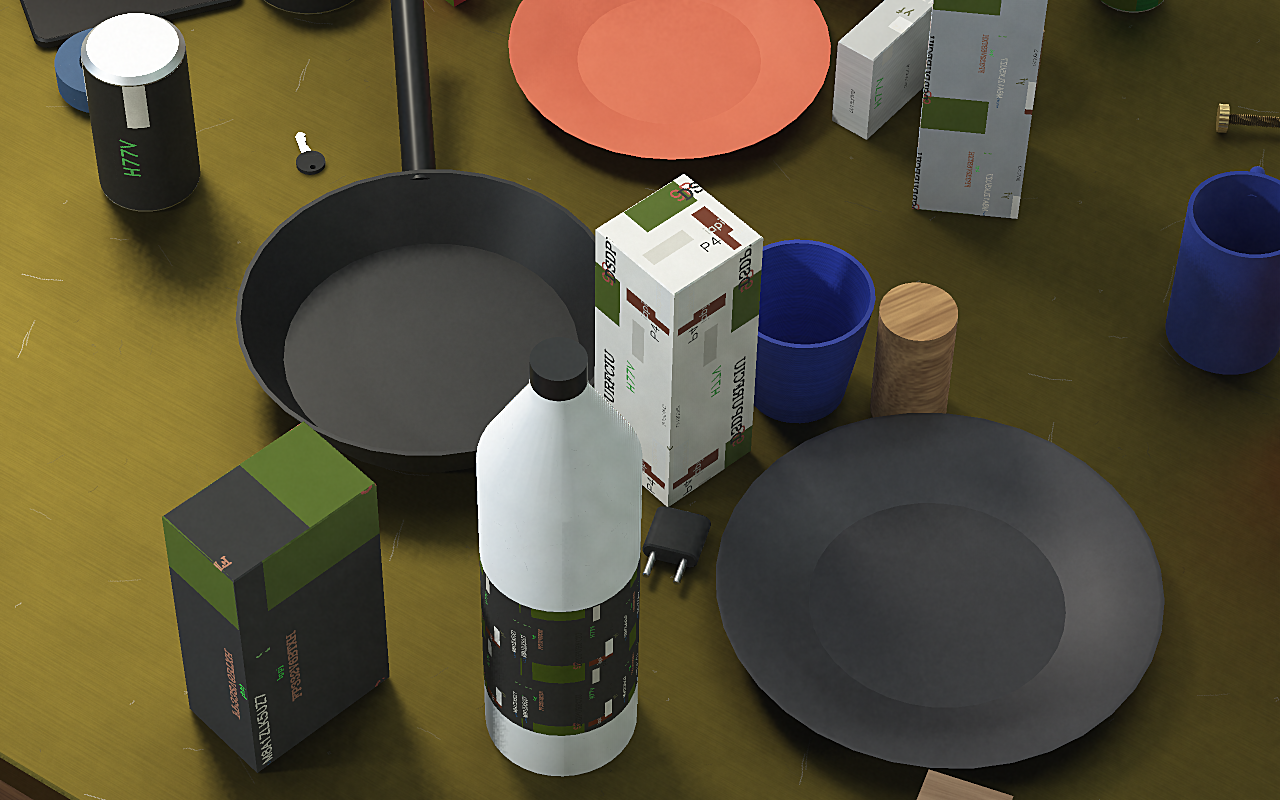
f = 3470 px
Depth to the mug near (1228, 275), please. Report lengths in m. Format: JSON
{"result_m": 2.12}
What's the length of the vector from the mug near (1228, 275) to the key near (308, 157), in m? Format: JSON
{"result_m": 0.61}
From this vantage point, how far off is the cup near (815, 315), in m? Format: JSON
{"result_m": 2.17}
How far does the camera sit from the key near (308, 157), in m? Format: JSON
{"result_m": 2.30}
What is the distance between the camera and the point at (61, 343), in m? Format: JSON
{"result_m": 2.19}
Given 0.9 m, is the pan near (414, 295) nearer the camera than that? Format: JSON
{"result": false}
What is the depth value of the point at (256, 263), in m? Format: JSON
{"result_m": 2.18}
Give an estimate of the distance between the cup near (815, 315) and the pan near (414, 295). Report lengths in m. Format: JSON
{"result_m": 0.26}
